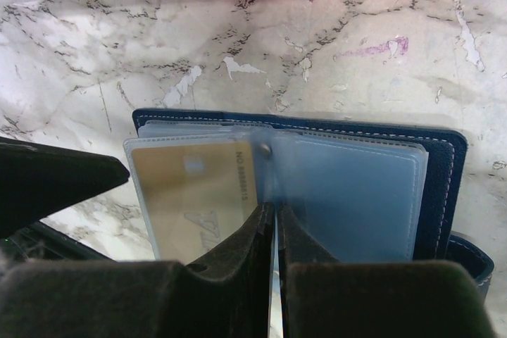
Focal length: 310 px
Image question: is the dark blue card holder at x=441, y=246 up or down from the gold credit card?
Down.
Holding the camera still, in which sideways direction must the dark blue card holder at x=441, y=246 be moved to be centred in the image?
Left.
Reply with right or left: which side of the dark blue card holder at x=441, y=246 is the gold credit card on in the image?
Left.
If the gripper were moved 0.02 m forward, would its fingertips pass beyond the gold credit card?
Yes.
